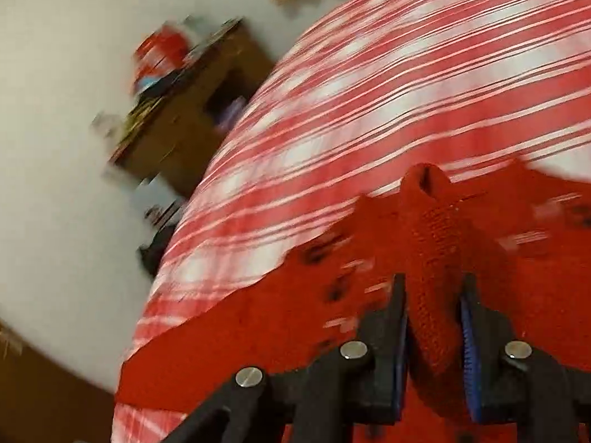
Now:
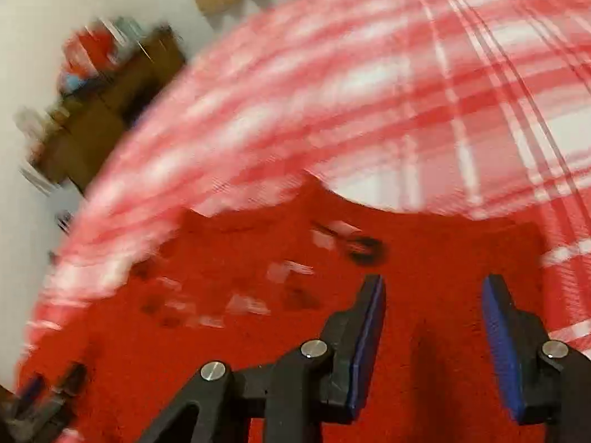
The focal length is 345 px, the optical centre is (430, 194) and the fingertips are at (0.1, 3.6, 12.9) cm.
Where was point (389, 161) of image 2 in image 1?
[577, 138]
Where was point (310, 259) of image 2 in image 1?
[538, 230]
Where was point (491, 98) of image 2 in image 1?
out of view
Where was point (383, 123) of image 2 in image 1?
[555, 102]
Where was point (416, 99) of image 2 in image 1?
[578, 79]
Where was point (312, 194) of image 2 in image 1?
[520, 170]
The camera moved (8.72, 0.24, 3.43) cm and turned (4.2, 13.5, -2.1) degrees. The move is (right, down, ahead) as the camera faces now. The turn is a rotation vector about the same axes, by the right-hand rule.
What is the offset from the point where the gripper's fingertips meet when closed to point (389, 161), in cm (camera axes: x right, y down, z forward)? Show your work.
In image 1: (577, 138)
Lens distortion: too large to triangulate
Depth ≈ 25.0 cm
Right of the camera = (x - centre x) * depth / focal length = (389 - 430) * 25.0 / 345 = -3.0 cm
Down from the camera = (y - centre y) * depth / focal length = (161 - 194) * 25.0 / 345 = -2.4 cm
From the fingertips = (right, down, depth) - fingertips = (-3.0, -2.4, 25.0) - (0.1, 3.6, 12.9) = (-3.1, -6.0, 12.1) cm
Is that point where the fingertips would close? no
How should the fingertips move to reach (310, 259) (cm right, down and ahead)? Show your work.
In image 1: (538, 230)
Lens distortion: too large to triangulate
Depth ≈ 20.1 cm
Right of the camera ≈ -7.4 cm
Down from the camera ≈ 4.0 cm
From the fingertips = (right, down, depth) - fingertips = (-7.4, 4.0, 20.1) - (0.1, 3.6, 12.9) = (-7.5, 0.4, 7.2) cm
Is that point where the fingertips would close? no
